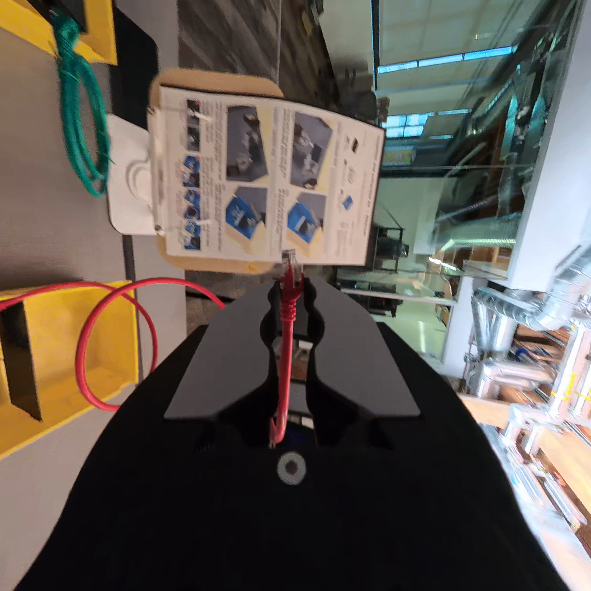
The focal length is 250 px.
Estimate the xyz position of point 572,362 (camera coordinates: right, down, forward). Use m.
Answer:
(2.310, 0.555, 2.065)

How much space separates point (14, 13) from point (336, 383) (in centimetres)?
56.0

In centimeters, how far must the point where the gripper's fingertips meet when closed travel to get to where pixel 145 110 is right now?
65.9

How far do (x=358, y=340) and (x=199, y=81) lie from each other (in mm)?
542

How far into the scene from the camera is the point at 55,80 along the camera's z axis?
40.1 centimetres

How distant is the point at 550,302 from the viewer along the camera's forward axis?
6.742 feet

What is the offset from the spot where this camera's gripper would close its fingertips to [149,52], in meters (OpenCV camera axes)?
(-0.316, -0.521, 0.393)

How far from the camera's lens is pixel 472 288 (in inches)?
136.72

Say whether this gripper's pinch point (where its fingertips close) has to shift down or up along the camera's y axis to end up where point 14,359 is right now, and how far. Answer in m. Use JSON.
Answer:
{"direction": "down", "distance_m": 0.103}

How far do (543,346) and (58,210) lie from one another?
4.349 meters

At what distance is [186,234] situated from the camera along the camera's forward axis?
0.479 metres

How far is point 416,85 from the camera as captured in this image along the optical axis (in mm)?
4716

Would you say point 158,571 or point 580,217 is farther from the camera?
point 580,217

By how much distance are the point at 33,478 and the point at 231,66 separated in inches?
99.54

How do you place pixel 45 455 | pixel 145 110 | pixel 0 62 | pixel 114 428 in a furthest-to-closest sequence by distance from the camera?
pixel 145 110, pixel 45 455, pixel 0 62, pixel 114 428

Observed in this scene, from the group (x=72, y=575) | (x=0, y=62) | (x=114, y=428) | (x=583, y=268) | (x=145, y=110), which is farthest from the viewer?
(x=583, y=268)

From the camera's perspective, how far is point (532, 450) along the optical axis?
7.656 feet

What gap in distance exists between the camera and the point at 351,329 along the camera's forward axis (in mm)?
93

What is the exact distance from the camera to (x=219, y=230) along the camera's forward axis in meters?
0.482

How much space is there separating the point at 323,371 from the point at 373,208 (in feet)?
1.825

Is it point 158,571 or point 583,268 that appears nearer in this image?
point 158,571

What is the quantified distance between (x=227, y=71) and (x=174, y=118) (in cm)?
199.2

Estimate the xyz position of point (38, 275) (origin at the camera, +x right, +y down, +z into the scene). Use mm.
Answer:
(-430, -33, 416)

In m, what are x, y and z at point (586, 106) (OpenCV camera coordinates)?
(2.210, -1.434, 1.883)

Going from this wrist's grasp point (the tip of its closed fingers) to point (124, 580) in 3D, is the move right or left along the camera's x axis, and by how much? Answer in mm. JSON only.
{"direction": "left", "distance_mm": 24}

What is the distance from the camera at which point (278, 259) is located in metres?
0.501
